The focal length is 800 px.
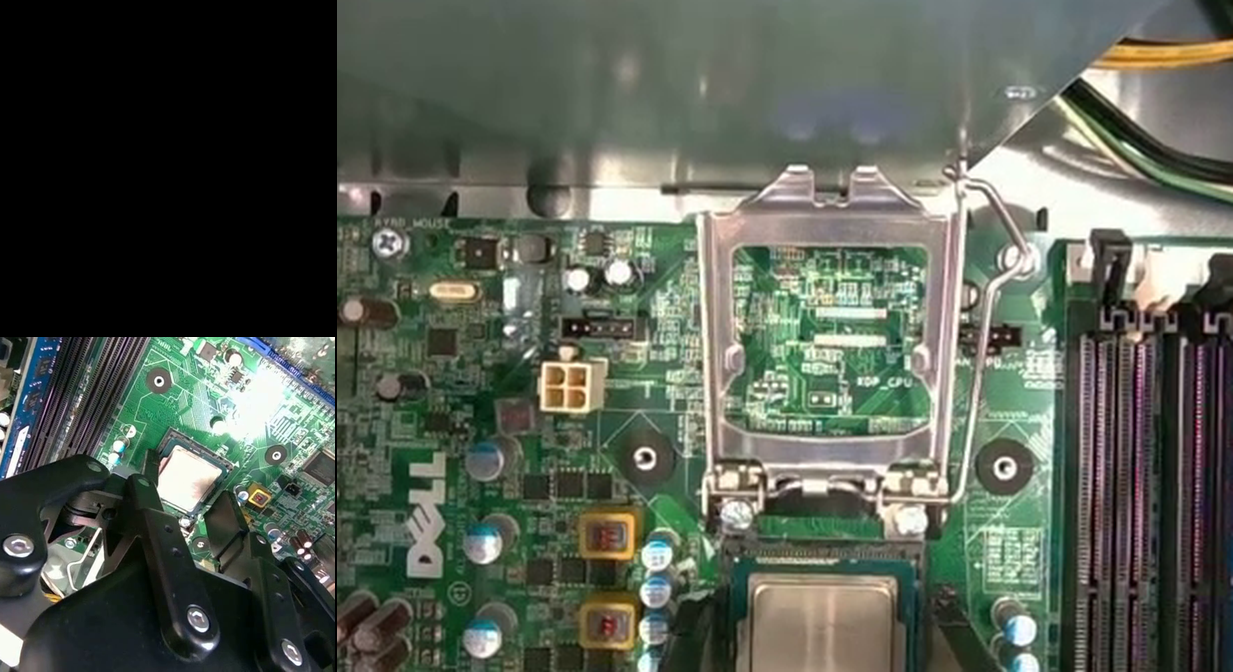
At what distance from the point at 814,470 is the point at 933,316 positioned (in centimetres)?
4.0

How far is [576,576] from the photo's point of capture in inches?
6.57

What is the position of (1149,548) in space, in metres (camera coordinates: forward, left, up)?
(0.164, -0.075, -0.044)

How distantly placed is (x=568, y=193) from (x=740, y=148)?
2.19 inches

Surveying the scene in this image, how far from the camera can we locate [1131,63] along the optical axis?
140 mm

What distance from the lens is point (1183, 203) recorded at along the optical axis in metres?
0.175

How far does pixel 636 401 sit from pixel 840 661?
6.7 centimetres

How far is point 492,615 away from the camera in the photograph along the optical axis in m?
0.167

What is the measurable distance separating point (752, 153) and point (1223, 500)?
118 millimetres

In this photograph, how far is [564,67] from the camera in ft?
0.313

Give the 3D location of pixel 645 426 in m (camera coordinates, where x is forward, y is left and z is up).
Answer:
(0.168, 0.030, -0.019)

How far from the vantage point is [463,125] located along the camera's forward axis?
0.124 m

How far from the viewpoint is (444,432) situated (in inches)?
6.59

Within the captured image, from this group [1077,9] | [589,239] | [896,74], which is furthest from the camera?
[589,239]

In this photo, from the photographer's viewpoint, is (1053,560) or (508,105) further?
(1053,560)

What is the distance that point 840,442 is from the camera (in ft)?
0.531

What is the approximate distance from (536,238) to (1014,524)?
11.7 cm

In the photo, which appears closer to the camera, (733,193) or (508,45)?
(508,45)

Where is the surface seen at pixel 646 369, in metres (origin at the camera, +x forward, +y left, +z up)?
(0.168, 0.029, -0.007)

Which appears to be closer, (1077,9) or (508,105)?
(1077,9)

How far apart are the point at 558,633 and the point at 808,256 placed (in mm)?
96

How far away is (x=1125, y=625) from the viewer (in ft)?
0.538

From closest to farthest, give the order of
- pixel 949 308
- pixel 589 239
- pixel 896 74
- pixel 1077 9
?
pixel 1077 9 < pixel 896 74 < pixel 949 308 < pixel 589 239
